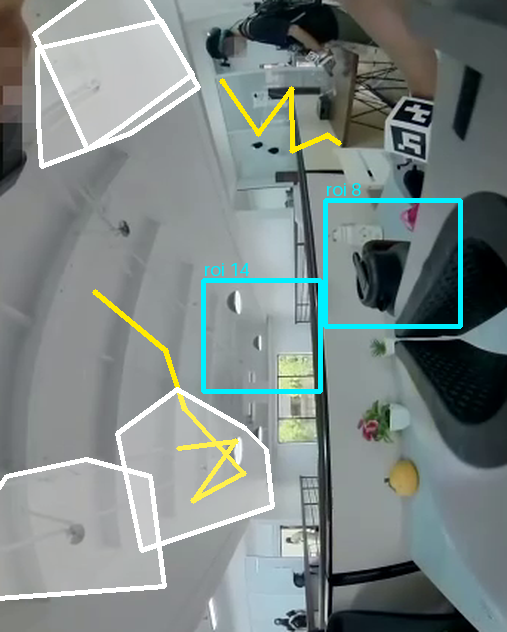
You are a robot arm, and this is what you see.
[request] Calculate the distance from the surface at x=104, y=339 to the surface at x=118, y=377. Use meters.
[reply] roughly 0.58 m
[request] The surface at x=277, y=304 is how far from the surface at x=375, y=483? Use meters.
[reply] roughly 6.52 m
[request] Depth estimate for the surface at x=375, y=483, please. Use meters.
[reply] roughly 0.49 m
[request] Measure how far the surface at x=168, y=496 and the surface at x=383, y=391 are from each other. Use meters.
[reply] roughly 4.66 m
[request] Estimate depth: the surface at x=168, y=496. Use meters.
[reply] roughly 3.36 m
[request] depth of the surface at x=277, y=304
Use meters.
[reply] roughly 6.94 m
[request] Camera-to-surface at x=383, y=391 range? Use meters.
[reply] roughly 0.60 m
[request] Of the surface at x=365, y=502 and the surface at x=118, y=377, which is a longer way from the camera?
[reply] the surface at x=118, y=377
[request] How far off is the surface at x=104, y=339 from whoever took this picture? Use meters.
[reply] roughly 3.05 m
